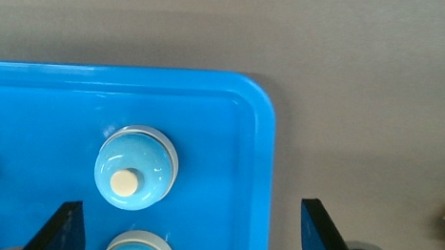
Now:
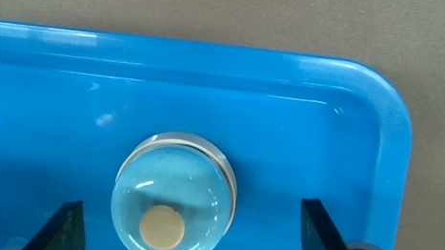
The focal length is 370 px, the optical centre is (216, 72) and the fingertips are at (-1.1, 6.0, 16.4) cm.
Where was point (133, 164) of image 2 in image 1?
[107, 146]
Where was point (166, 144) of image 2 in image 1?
[128, 133]
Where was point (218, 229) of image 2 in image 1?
[162, 183]
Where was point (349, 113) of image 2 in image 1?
[240, 105]
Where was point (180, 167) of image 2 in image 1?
[135, 146]
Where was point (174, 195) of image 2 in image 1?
[132, 163]
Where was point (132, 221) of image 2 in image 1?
[106, 180]
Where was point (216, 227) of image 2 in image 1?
[161, 182]
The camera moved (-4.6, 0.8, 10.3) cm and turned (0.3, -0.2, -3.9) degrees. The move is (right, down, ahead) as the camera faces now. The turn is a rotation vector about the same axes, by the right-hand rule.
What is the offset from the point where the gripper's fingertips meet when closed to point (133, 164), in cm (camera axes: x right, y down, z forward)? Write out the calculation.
In image 1: (107, 146)
Lens distortion: small
With the camera's turn undone = (107, 146) rotated by (-0.3, 0.2, 3.9) degrees = (103, 140)
Shift in x = 103 - 133 = -30 px
Pixels from centre = 103 - 216 = -113 px
Depth = (focal length * move right - pixels from centre * move ahead) / shift = (370 * (-4.6) - (-113) * 10.3) / (-30) = (-1702 - (-1163.9)) / (-30) = -538.1 / (-30) = 17.9 cm
Right of the camera = (x - centre x) * depth / focal length = (133 - 216) * 17.9 / 370 = -4.0 cm
Down from the camera = (y - centre y) * depth / focal length = (164 - 72) * 17.9 / 370 = 4.5 cm
From the fingertips = (right, down, depth) - fingertips = (-4.0, 4.5, 17.9) - (-1.1, 6.0, 16.4) = (-2.9, -1.5, 1.5) cm
Would the fingertips close on that exact spot? no
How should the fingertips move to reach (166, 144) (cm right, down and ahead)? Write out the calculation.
In image 1: (128, 133)
Lens distortion: small
With the camera's turn undone = (128, 133) rotated by (-0.3, 0.2, 3.9) degrees = (125, 129)
Shift in x = 125 - 166 = -41 px
Pixels from centre = 125 - 216 = -91 px
Depth = (focal length * move right - pixels from centre * move ahead) / shift = (370 * (-4.6) - (-91) * 10.3) / (-41) = (-1702 - (-937.3)) / (-41) = -764.7 / (-41) = 18.7 cm
Right of the camera = (x - centre x) * depth / focal length = (166 - 216) * 18.7 / 370 = -2.5 cm
Down from the camera = (y - centre y) * depth / focal length = (144 - 72) * 18.7 / 370 = 3.6 cm
From the fingertips = (right, down, depth) - fingertips = (-2.5, 3.6, 18.7) - (-1.1, 6.0, 16.4) = (-1.4, -2.4, 2.3) cm
Would the fingertips close on that exact spot? no
